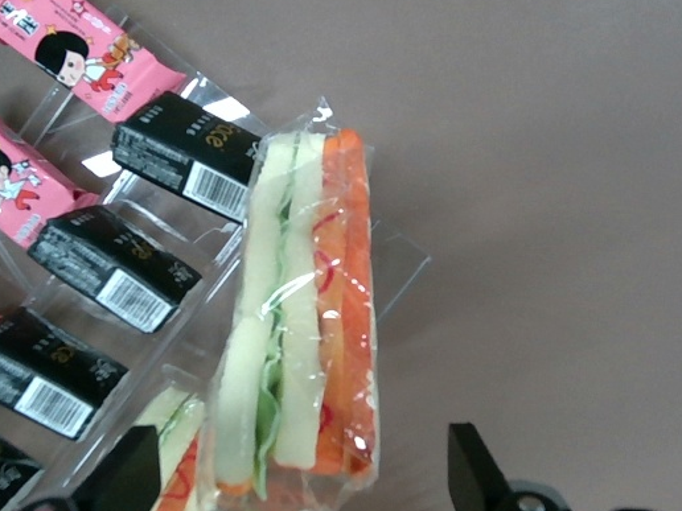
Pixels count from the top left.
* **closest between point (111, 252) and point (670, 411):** Point (111, 252)
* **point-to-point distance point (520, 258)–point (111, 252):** 30.1 cm
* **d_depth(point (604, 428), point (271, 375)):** 27.7 cm
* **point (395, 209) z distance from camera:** 39.4 cm
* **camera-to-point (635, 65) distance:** 38.8 cm
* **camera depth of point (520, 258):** 40.7 cm
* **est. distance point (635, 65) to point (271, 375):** 38.4 cm
